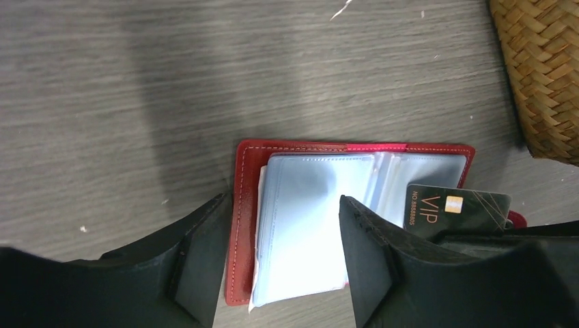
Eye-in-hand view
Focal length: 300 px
- Which vertical direction in the frame gets the woven brown tray at pixel [537, 24] over to the dark credit card?
- Down
- I need the woven brown tray at pixel [537, 24] at the dark credit card. Do I move it left or right in the picture?
- Left
